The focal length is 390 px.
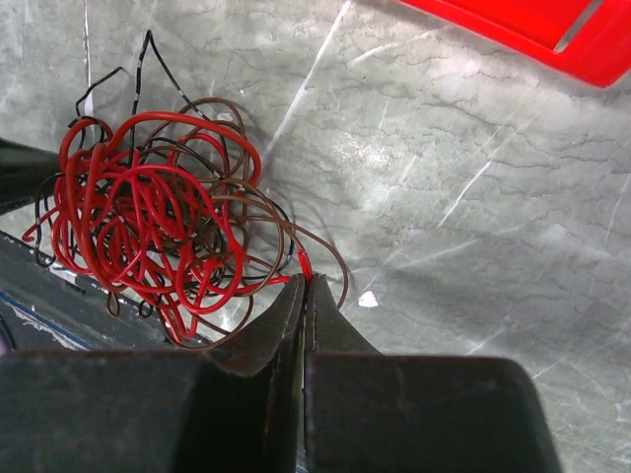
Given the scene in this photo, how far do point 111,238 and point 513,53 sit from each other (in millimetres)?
184

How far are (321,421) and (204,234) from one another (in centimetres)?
15.6

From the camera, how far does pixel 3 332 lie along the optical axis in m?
0.327

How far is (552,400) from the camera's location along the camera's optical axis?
16.2 cm

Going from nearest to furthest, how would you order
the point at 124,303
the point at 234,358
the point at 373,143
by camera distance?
the point at 234,358, the point at 373,143, the point at 124,303

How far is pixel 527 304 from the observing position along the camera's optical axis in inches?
5.97

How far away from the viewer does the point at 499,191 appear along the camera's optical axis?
0.463 feet

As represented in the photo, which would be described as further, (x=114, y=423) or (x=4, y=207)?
(x=4, y=207)

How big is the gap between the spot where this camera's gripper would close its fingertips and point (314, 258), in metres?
0.035

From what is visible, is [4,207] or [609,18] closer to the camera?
[609,18]

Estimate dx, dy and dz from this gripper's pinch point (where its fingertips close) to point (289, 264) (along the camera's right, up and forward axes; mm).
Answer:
(-11, 4, 41)

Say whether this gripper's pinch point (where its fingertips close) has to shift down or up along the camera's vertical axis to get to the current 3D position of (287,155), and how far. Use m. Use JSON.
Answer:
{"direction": "up", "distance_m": 0.053}

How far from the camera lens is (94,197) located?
0.557 ft

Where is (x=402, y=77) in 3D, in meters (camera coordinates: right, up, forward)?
(0.029, 0.057, 0.140)

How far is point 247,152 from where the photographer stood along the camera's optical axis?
16.8 centimetres

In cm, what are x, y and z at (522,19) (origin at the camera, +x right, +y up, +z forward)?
(4.8, 5.2, 9.2)

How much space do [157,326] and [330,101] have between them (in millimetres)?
185

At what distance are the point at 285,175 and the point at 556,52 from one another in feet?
0.363

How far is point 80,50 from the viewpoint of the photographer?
0.195 meters

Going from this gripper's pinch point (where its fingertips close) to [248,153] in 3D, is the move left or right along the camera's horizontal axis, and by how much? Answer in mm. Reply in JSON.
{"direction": "left", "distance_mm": 27}

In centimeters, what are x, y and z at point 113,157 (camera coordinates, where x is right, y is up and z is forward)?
(-9.5, 3.5, 17.5)

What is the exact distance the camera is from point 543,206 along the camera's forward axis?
13.7 centimetres

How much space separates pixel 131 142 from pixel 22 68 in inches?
3.84

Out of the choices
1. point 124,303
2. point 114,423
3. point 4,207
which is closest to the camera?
point 114,423

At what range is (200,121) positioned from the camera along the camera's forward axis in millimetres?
158

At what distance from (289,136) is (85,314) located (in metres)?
0.218

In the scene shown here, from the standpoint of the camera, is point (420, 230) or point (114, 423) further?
point (420, 230)
